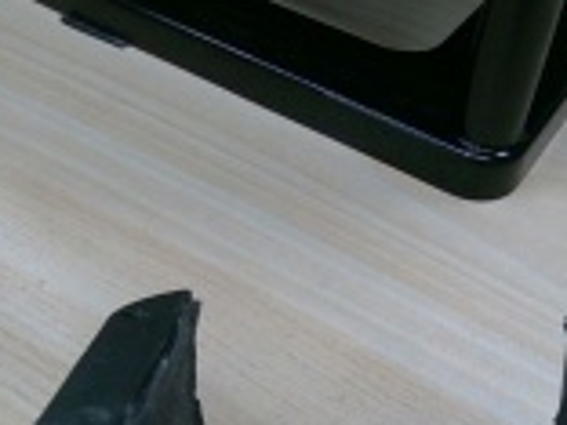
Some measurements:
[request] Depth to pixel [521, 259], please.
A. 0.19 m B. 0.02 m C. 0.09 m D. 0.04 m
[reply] A.
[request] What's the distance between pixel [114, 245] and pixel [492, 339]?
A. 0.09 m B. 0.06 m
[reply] A.
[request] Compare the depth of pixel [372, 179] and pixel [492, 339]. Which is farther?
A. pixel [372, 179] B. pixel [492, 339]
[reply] A.
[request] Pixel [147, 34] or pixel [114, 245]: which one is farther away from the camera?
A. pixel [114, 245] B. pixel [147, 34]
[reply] B.
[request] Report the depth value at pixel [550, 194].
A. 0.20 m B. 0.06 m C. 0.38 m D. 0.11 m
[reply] A.
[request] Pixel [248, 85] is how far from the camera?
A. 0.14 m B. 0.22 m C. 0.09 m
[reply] B.
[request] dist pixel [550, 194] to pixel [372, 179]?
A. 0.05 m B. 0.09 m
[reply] A.
